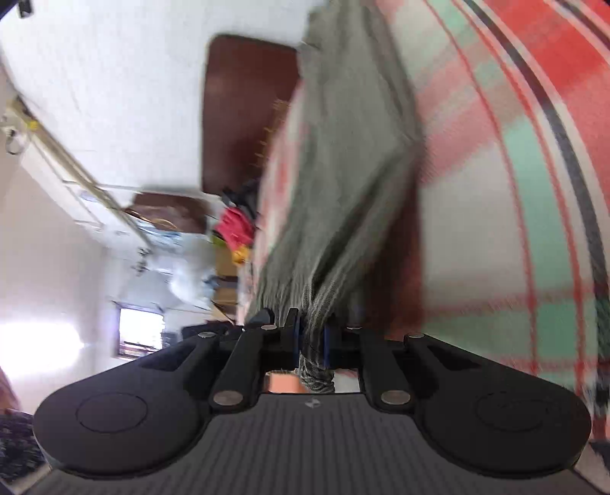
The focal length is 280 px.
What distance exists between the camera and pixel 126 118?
69.1 cm

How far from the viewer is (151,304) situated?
2164mm

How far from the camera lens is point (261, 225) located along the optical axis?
2.769ft

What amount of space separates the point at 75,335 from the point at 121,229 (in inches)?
41.97

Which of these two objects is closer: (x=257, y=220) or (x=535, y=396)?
(x=535, y=396)

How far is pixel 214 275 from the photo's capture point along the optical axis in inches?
57.58

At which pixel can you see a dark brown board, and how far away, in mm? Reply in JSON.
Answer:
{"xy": [244, 114], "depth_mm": 716}

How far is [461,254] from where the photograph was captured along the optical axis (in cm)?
14.1

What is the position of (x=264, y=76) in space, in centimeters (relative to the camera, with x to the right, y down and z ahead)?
(-11.5, -39.7, 58.2)

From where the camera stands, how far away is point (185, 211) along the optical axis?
1.158 meters

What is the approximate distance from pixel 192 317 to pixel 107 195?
143.1 centimetres

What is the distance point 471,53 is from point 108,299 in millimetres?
2782

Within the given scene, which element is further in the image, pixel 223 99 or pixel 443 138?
pixel 223 99

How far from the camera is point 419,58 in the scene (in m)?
0.183

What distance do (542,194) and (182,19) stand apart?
66.5 cm

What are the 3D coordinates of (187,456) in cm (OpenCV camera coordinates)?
(-2.1, 3.5, 3.5)

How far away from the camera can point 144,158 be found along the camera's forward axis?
0.912 metres

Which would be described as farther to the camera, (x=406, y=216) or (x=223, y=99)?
(x=223, y=99)
